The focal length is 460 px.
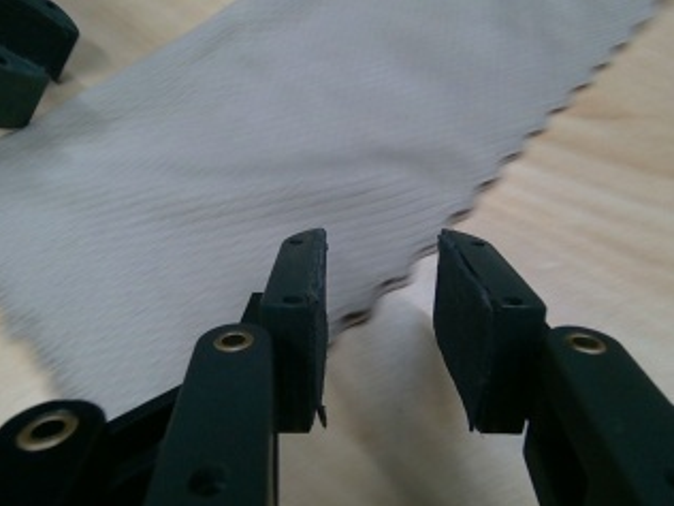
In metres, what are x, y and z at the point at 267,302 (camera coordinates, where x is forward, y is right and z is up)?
(0.075, -0.011, -0.008)

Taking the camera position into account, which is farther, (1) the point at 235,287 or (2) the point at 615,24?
(2) the point at 615,24

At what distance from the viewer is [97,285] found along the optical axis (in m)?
0.137

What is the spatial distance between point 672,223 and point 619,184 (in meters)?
0.019

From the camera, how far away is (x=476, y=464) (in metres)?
0.108

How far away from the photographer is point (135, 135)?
168 mm

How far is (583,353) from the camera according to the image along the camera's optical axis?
66 mm

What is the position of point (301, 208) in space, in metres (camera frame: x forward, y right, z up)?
(0.149, -0.011, 0.014)

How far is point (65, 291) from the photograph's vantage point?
13.7cm

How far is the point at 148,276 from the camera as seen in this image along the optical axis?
5.45 inches

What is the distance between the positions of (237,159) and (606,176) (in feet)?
0.399

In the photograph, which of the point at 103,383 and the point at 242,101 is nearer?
the point at 103,383

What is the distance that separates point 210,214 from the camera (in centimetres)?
14.9

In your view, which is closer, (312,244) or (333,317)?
(312,244)

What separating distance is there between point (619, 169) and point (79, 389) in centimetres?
17.3

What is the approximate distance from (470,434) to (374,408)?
0.078 feet

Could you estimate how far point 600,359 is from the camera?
0.064m

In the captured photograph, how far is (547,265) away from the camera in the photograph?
13.2cm

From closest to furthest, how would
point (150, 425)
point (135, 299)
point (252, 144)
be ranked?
1. point (150, 425)
2. point (135, 299)
3. point (252, 144)

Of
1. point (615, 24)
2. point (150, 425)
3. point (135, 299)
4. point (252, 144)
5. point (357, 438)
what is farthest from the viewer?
point (615, 24)

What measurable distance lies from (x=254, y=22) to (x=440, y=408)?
171mm

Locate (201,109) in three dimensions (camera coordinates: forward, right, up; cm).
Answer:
(17.3, -5.0, 5.3)
